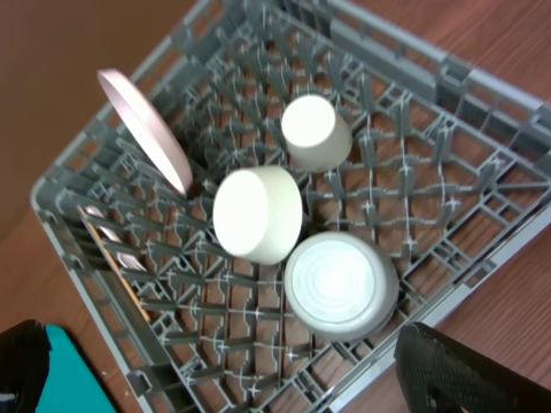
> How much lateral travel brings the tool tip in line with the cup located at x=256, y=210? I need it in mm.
35 millimeters right
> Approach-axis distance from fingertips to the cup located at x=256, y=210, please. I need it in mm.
~287 millimeters
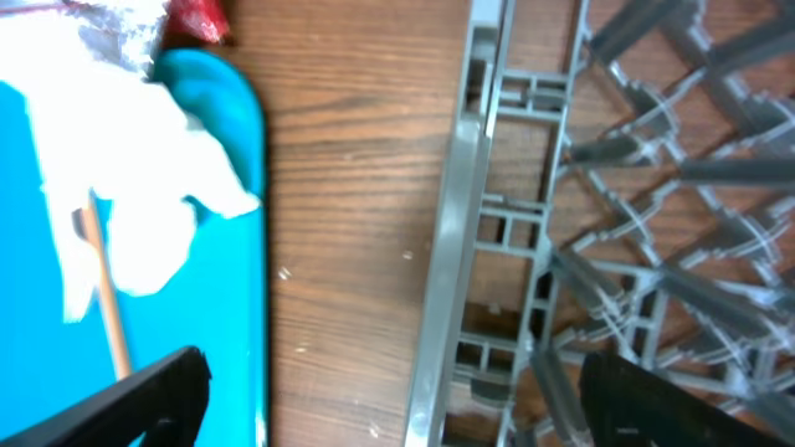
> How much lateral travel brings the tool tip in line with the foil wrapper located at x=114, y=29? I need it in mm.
143 millimeters left
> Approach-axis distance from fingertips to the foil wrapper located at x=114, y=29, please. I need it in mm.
~152 millimeters
